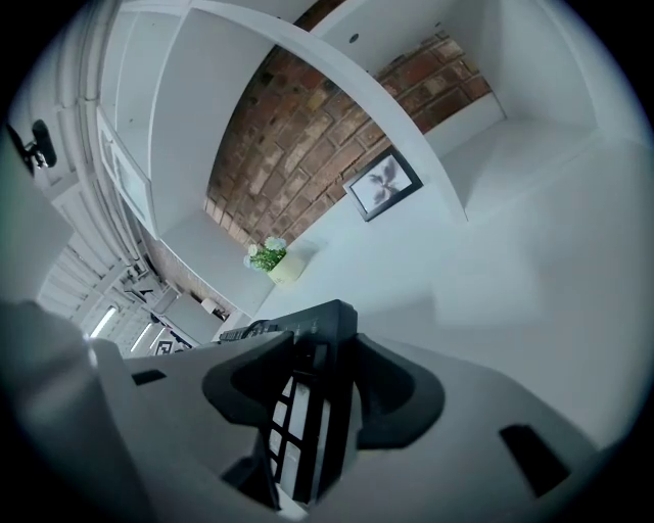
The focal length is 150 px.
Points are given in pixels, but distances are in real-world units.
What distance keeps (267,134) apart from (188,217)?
1.617ft

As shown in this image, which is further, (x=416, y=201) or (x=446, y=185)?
(x=416, y=201)

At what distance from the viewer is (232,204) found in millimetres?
623

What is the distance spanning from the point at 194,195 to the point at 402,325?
761 mm

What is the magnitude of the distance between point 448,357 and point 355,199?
36.2 centimetres

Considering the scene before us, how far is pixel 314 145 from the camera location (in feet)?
1.295

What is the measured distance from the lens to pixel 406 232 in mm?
230

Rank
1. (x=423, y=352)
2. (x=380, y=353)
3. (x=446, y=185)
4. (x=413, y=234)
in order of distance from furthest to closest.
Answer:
1. (x=413, y=234)
2. (x=446, y=185)
3. (x=423, y=352)
4. (x=380, y=353)

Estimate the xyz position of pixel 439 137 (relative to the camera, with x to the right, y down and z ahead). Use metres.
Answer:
(0.254, -0.274, 0.246)

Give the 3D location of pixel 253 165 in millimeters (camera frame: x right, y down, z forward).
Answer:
(-262, -338, 479)

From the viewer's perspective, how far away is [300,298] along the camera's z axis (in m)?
0.358

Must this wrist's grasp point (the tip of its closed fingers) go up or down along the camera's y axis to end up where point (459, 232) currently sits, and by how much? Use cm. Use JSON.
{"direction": "up", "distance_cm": 8.5}

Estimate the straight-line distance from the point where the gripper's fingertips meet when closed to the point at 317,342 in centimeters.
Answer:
1.6

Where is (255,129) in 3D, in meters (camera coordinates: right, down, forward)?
(-0.229, -0.424, 0.389)

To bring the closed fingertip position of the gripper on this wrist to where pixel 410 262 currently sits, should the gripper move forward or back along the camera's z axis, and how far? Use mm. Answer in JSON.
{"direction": "forward", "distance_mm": 77}

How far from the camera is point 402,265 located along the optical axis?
19.1cm

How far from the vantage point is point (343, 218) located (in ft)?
1.430

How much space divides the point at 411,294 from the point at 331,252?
11.34 inches

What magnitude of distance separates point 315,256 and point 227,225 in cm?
55.6

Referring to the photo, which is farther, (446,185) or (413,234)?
(413,234)

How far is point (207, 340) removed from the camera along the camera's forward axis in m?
1.816

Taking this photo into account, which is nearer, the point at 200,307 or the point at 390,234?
the point at 390,234

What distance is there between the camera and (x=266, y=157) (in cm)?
45.1

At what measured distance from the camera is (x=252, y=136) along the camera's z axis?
40.7 cm

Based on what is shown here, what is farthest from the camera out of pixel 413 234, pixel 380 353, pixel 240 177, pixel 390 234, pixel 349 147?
pixel 240 177

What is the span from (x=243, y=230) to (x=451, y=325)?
82.5 cm

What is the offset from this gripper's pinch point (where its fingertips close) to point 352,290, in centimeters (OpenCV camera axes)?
(4.7, -0.4, 13.0)
